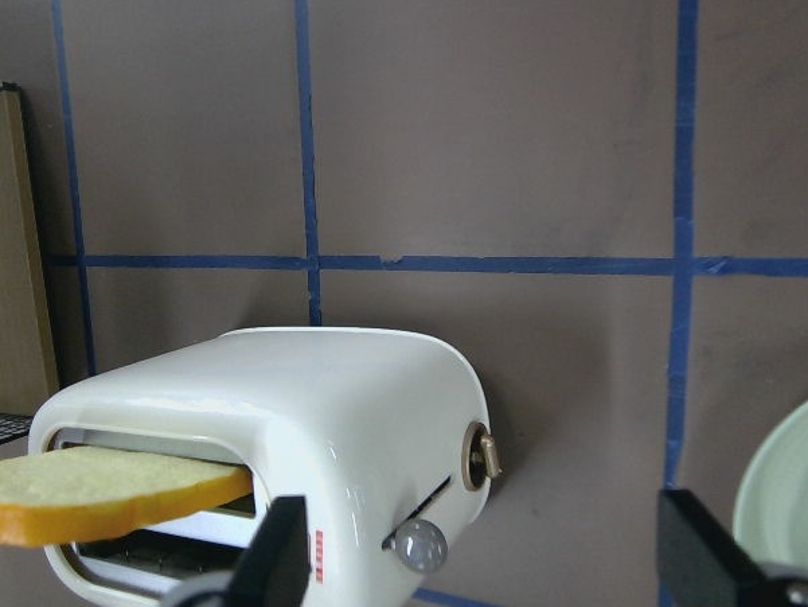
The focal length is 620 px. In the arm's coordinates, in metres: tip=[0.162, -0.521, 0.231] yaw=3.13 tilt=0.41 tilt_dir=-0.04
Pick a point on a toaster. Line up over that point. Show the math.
Toaster: pixel (363, 424)
Going straight down, the gripper lands at: (606, 352)
Gap right in the image ≈ -0.091 m
Gap up in the image ≈ -0.016 m
Image right, in the arm's axes = (cos(yaw), sin(yaw)) = (cos(3.13), sin(3.13)) = (-1.000, 0.012)
Image up, in the arm's axes = (-sin(yaw), cos(yaw)) = (-0.012, -1.000)
Move = gap right × image right + gap up × image up = -0.091 × (-1.000, 0.012) + (-0.016) × (-0.012, -1.000) = (0.091, 0.015) m
New position = tip + move = (0.162, -0.521) + (0.091, 0.015) = (0.253, -0.506) m
Length of the move = √(0.091² + 0.015²) = 0.092 m
Lined up before the move (within 0.02 m)? 0.092 ≥ 0.02, so no
